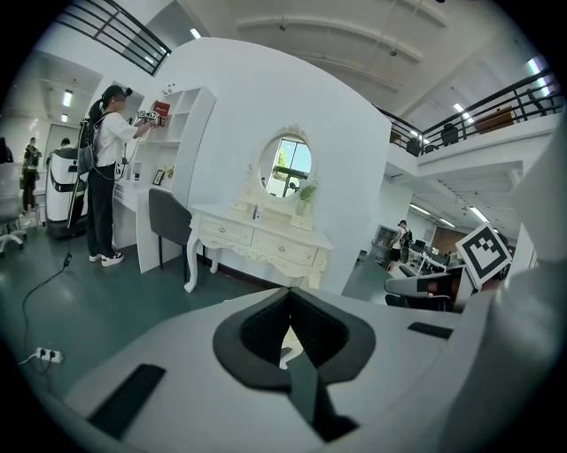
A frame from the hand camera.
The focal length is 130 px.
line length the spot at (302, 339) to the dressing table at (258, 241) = 74.6 centimeters.
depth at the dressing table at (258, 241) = 81.0 centimeters.
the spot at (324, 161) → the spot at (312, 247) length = 77.2 centimeters.
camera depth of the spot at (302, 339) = 8.7 centimeters.
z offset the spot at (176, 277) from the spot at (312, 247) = 27.3 centimeters.
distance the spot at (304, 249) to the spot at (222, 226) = 52.8 centimeters.
